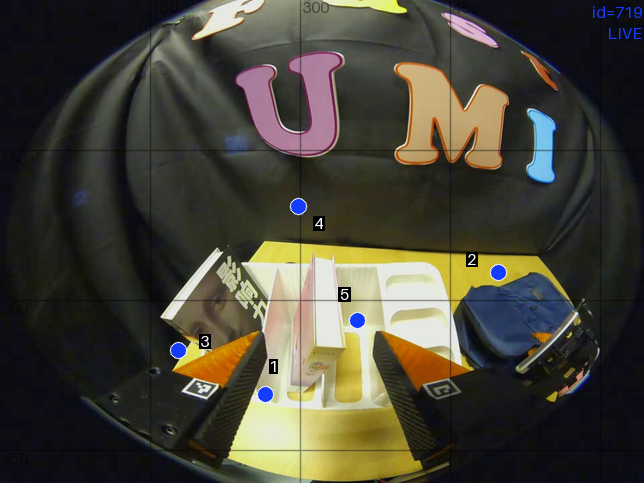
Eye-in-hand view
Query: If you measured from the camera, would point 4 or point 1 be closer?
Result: Point 1
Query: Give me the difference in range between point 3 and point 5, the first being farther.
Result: 0.151 m
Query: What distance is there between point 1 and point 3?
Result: 0.611 m
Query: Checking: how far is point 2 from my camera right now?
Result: 0.552 m
